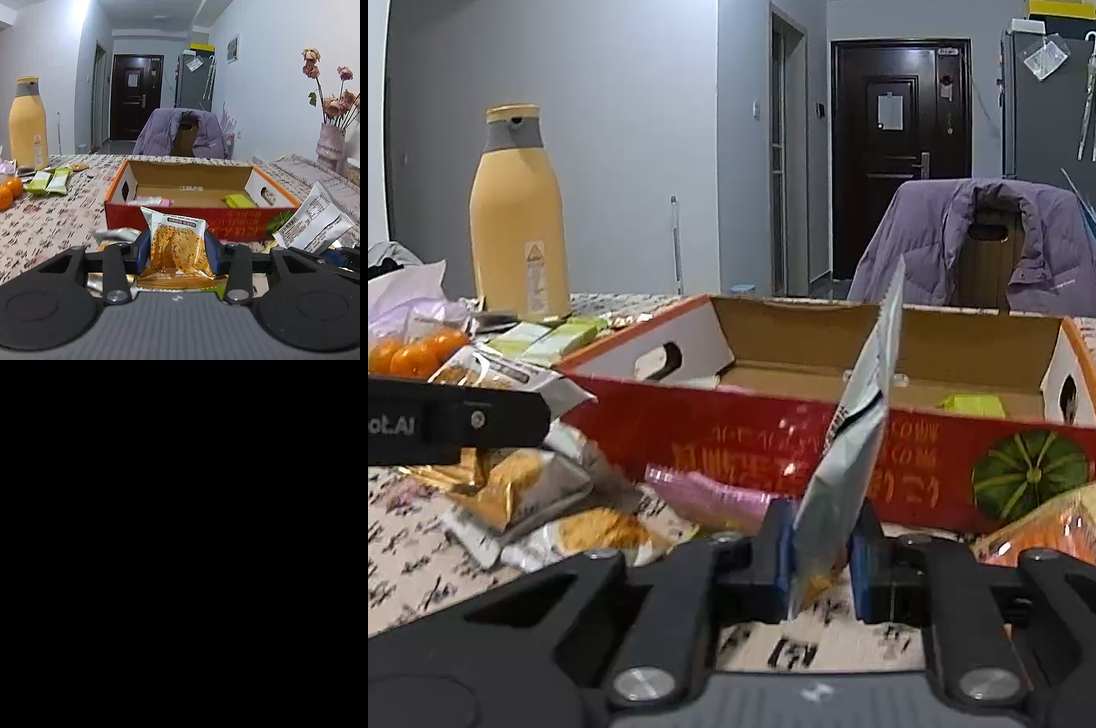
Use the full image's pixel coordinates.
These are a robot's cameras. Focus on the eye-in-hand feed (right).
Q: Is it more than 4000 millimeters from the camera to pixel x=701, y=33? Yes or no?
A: No.
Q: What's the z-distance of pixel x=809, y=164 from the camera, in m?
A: 4.409 meters.
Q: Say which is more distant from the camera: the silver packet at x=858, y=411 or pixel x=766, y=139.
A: Pixel x=766, y=139.
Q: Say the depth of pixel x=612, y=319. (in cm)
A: 76.9 centimeters.
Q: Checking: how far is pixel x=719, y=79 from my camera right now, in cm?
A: 282.1 centimeters.
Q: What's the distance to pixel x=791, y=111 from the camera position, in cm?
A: 404.7 centimeters.
